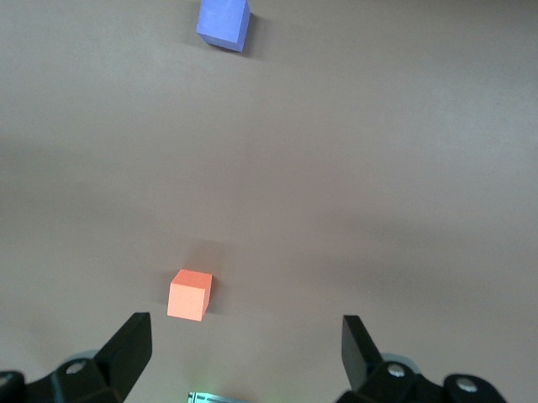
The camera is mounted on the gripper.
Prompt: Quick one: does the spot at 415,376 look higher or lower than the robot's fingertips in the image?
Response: lower

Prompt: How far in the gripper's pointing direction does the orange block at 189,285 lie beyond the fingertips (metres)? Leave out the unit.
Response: 0.384

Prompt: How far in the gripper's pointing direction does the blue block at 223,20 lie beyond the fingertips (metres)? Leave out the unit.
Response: 0.320

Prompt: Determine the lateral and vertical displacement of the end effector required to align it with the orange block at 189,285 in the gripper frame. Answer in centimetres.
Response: 12.6 left and 12.8 down

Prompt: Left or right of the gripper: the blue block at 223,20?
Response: left

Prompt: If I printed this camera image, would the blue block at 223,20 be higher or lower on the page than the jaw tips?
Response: higher

